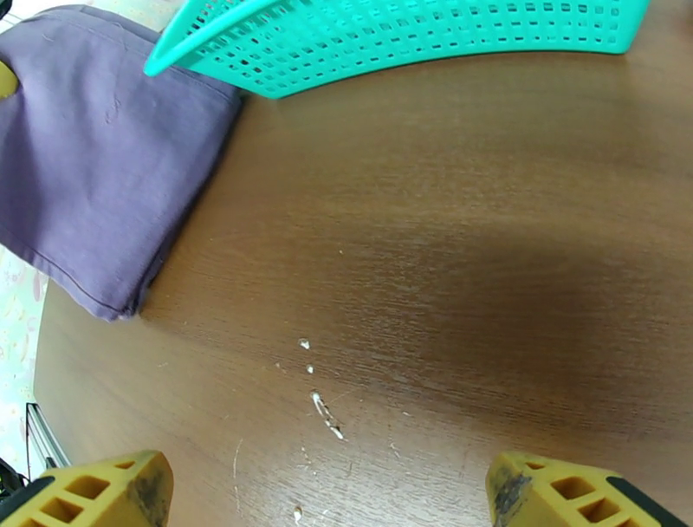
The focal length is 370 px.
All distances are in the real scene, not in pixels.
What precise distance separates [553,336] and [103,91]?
34.6cm

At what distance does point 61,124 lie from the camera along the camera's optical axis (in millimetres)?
199

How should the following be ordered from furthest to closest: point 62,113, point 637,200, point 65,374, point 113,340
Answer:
point 65,374, point 113,340, point 62,113, point 637,200

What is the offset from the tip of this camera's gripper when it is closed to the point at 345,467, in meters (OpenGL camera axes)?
(0.000, -0.041, -0.078)

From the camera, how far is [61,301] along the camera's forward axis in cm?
43.6

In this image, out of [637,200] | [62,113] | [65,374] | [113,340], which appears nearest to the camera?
[637,200]

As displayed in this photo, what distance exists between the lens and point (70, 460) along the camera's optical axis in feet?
1.13

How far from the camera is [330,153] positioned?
8.59 inches

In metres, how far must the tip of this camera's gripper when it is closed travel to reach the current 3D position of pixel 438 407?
0.08

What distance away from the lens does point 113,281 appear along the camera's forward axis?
26.6cm

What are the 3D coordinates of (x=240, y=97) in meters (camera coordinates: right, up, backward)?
(-0.091, 0.174, -0.289)

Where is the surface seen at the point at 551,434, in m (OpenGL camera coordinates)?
(0.090, -0.062, -0.126)

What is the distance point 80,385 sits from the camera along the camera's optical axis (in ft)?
1.13

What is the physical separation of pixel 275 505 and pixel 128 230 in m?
0.23

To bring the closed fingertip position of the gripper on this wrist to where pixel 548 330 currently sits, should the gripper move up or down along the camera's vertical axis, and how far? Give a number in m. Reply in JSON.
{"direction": "up", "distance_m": 0.031}

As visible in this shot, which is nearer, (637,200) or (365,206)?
(637,200)

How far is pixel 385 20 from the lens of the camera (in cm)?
15.5

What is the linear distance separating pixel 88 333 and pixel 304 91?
35.3 cm

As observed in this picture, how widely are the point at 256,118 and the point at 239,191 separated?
0.07 m

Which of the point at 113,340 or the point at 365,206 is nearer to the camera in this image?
the point at 365,206

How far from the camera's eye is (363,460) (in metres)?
0.17

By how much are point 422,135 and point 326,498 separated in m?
0.20

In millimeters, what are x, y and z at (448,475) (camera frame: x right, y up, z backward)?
(48, -84, -143)

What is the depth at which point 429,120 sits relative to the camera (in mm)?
189

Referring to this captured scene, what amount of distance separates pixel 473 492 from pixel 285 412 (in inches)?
4.30

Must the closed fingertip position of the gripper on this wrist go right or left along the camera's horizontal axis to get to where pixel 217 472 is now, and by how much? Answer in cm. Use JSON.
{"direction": "left", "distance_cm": 8.3}
